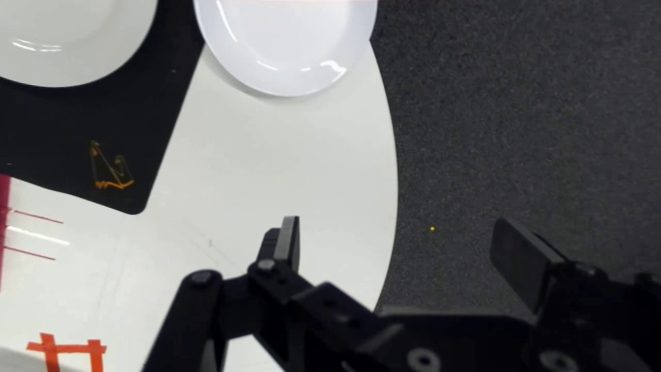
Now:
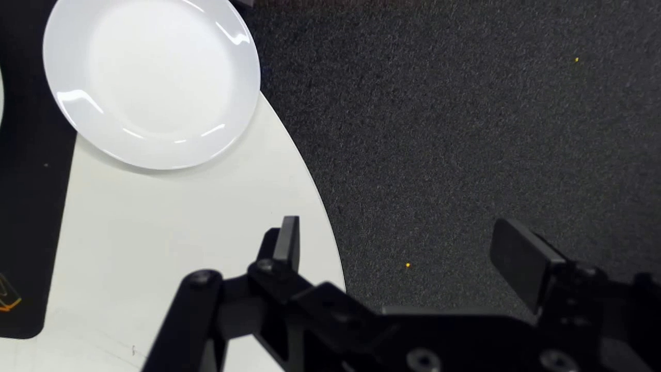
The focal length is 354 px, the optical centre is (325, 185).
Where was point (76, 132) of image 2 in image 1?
[205, 43]
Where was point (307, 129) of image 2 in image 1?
hidden
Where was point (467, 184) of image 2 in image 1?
[511, 165]
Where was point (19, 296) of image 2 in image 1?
[132, 179]
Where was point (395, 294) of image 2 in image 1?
[413, 253]
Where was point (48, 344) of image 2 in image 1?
[147, 224]
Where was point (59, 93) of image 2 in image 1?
[200, 7]
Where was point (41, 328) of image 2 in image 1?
[143, 208]
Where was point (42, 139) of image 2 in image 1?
[175, 46]
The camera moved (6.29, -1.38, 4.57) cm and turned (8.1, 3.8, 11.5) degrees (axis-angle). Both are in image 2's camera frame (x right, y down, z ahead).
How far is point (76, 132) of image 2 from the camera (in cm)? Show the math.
In image 1: (205, 43)
Lens distortion: small
With the camera's turn undone = (205, 43) rotated by (-8.1, -3.8, -11.5) degrees = (163, 123)
Shift in x = 163 - 76 = 87 px
Pixels from centre = 163 - 325 = -162 px
Depth = (focal length · move right - pixels from centre · move ahead) / shift = (354 · 6.29 - (-162) · 4.57) / 87 = (2226.66 - (-740.34)) / 87 = 2967 / 87 = 34.1 cm
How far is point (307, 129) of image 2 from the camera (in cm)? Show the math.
In image 1: hidden, so can't triangulate
Depth ≈ 116.1 cm
